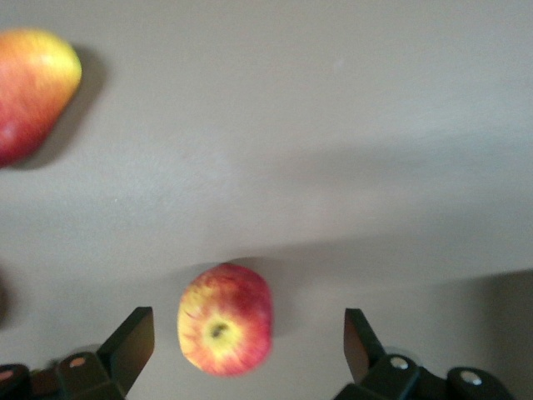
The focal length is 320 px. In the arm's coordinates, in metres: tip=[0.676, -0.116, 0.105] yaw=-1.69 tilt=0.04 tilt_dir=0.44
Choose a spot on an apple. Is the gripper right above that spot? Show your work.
Apple: at (225, 314)
Going straight down, the gripper lands at: (255, 291)
Gap right in the picture ≈ -0.019 m
Gap up in the picture ≈ -0.011 m
Picture right, in the arm's axes = (cos(yaw), sin(yaw)) = (cos(-1.69), sin(-1.69)) = (-0.119, -0.993)
Picture up, in the arm's axes = (-sin(yaw), cos(yaw)) = (0.993, -0.119)
Move = gap right × picture right + gap up × picture up = -0.019 × (-0.119, -0.993) + (-0.011) × (0.993, -0.119) = (-0.009, 0.020) m
New position = tip + move = (0.676, -0.116) + (-0.009, 0.020) = (0.667, -0.096) m
Length of the move = √((-0.009)² + 0.020²) = 0.022 m
Lined up (within 0.02 m)? 0.022 ≥ 0.02, so no
